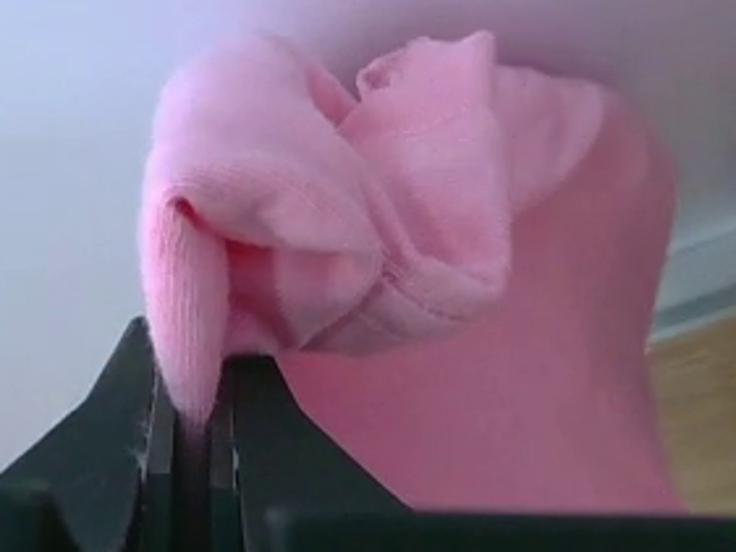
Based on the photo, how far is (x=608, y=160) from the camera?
10.83 inches

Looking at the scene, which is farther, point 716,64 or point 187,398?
point 716,64

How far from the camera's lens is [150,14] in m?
0.244

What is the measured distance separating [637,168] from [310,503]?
222 mm

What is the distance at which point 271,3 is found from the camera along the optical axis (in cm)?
24.8

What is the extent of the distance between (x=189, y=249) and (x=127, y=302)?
30.0 cm

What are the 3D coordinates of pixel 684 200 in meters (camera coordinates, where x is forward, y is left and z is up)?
(0.385, -0.112, 0.028)

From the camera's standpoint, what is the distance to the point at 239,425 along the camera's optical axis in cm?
10.0

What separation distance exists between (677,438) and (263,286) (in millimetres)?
342

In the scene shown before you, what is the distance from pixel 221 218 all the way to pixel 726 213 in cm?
31.4

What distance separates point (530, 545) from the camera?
35mm

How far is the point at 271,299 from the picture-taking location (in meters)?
0.130

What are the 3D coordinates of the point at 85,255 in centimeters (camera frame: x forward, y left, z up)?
(36.1, 10.2, 0.8)

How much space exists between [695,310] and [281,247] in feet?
1.119

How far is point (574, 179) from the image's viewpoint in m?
0.264

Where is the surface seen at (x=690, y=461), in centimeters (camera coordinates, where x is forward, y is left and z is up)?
(43.1, -12.5, -7.3)

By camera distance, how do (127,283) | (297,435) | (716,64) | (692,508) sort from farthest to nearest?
1. (692,508)
2. (127,283)
3. (716,64)
4. (297,435)

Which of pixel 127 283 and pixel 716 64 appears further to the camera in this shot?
pixel 127 283

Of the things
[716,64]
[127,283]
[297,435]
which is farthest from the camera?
[127,283]

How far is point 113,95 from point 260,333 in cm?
16.1

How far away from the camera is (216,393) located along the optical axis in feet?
0.360

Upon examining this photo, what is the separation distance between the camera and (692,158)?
14.09 inches
